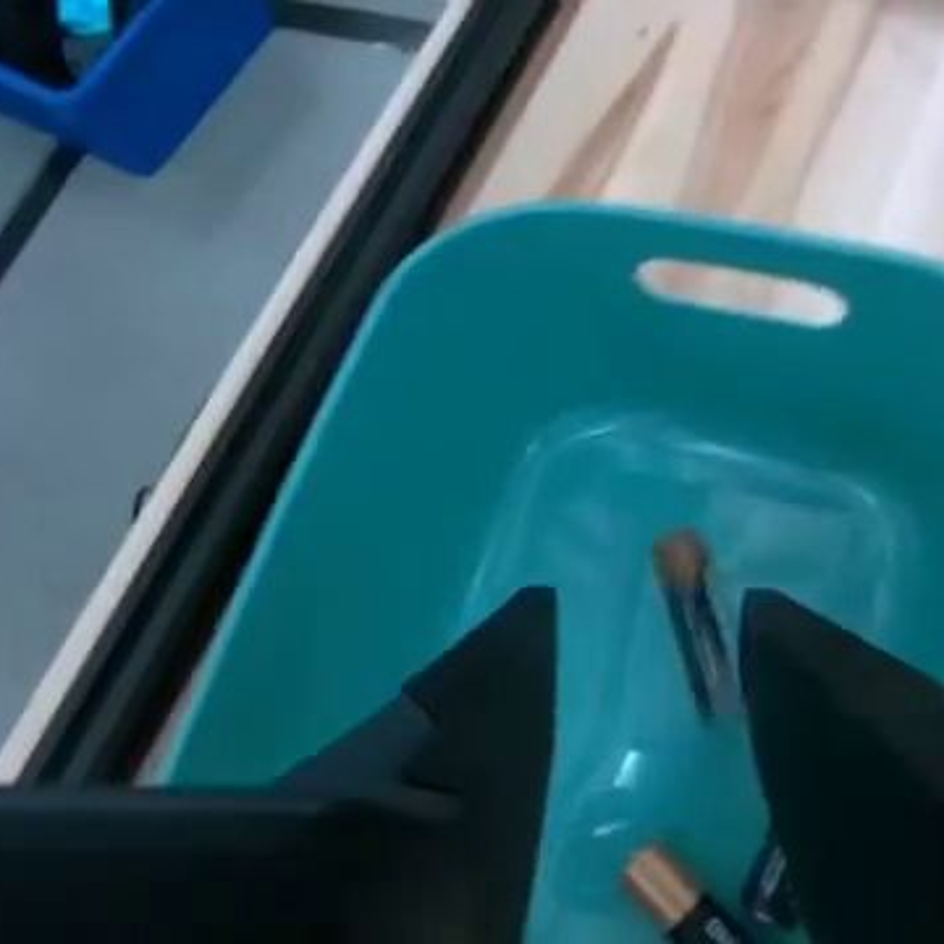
Check whether the end effector's approach axis comes within 0.03 m of the teal bin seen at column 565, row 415.
[a] Yes [b] No
a
